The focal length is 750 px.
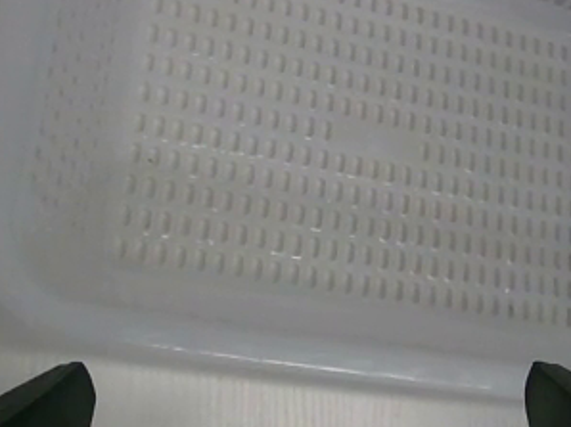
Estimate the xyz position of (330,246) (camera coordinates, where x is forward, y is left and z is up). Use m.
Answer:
(0.387, -0.023, -0.017)

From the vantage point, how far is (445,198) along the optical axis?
16.09 inches

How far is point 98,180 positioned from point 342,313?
0.440 ft

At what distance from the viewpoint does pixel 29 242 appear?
0.259m

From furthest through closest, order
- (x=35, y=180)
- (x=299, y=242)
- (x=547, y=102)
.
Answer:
1. (x=547, y=102)
2. (x=299, y=242)
3. (x=35, y=180)

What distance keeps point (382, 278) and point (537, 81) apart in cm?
15.7

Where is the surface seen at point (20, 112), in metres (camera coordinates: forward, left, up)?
(0.265, 0.091, 0.034)

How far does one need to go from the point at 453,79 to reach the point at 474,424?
19.0cm

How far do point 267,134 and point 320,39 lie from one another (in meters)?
0.063

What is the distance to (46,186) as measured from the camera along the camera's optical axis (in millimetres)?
286

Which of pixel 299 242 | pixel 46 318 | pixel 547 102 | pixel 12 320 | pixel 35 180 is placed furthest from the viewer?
pixel 547 102

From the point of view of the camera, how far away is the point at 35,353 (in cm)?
34.0

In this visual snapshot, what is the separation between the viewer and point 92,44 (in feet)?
1.089

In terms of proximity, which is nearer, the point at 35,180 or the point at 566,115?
the point at 35,180

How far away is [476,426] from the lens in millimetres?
384

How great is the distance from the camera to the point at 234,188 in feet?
1.241

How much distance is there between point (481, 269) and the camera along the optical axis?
0.405 meters

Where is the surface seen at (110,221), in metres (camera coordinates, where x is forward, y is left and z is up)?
(0.357, 0.082, -0.004)

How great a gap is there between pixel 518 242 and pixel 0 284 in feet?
0.915

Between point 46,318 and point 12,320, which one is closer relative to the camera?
point 46,318

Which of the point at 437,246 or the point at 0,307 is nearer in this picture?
the point at 0,307

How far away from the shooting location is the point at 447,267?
40.1cm
